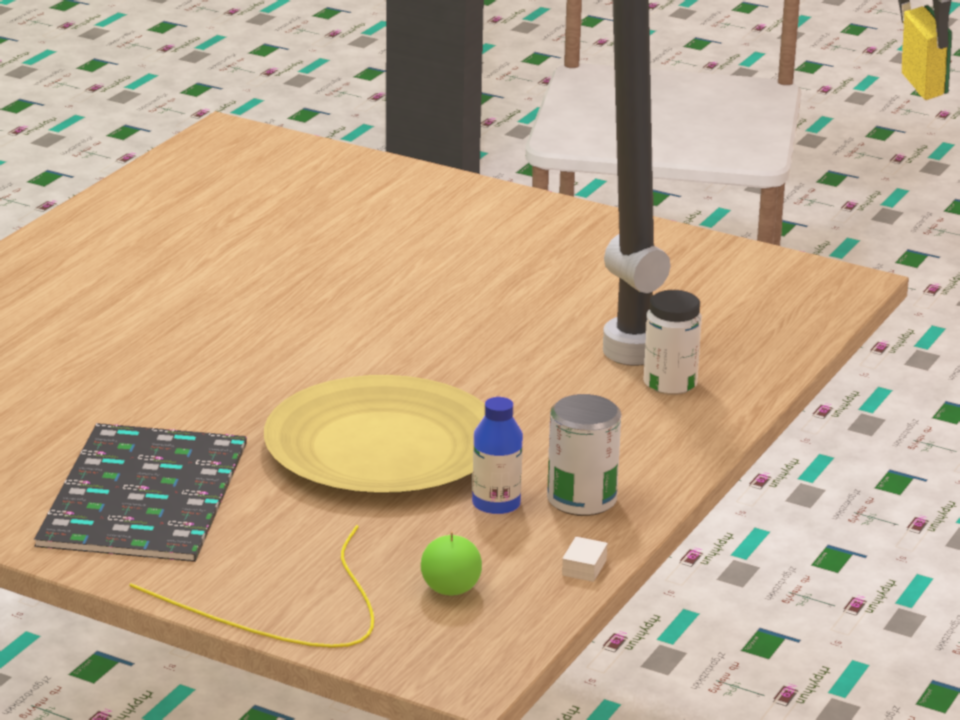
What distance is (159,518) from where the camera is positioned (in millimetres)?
2814

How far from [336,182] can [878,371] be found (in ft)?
5.082

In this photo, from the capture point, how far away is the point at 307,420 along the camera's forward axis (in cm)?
300.2

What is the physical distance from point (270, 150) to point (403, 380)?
0.712m

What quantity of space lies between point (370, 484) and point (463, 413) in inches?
7.17

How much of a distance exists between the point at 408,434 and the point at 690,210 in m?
2.505

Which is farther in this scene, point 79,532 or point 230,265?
point 230,265

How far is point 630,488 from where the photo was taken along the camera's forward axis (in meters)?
2.907

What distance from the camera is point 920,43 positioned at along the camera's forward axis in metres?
3.221

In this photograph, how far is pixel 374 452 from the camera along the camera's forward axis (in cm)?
295.5

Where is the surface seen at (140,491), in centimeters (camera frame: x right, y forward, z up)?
(-35.7, 286.1, -13.8)

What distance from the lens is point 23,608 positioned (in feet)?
13.448

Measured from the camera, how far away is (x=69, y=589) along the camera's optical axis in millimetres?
2712

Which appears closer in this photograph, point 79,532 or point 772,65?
point 79,532

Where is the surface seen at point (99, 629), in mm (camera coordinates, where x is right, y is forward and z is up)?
(-566, 4053, -401)

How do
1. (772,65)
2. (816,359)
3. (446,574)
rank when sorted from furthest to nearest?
(772,65) > (816,359) > (446,574)

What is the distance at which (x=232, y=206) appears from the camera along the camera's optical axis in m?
3.518
